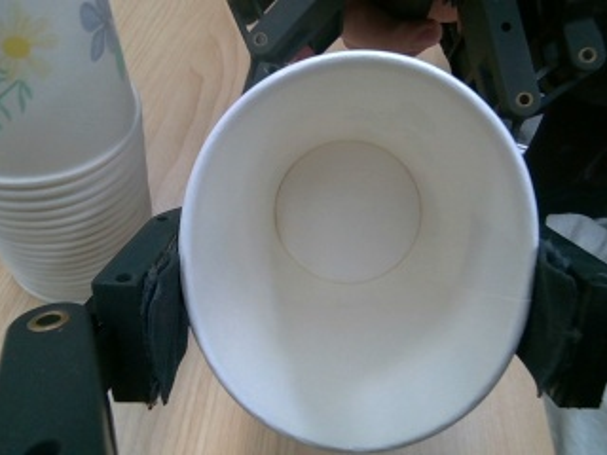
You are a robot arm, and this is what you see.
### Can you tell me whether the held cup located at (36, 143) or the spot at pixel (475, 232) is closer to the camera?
the spot at pixel (475, 232)

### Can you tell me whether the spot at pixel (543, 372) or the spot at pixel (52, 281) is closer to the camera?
the spot at pixel (543, 372)

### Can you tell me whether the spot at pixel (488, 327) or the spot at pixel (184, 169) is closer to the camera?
the spot at pixel (488, 327)

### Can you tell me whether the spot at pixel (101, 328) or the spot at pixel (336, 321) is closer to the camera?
the spot at pixel (101, 328)

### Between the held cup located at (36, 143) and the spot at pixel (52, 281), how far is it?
about 0.085 m

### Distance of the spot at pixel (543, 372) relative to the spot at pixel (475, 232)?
about 0.032 m

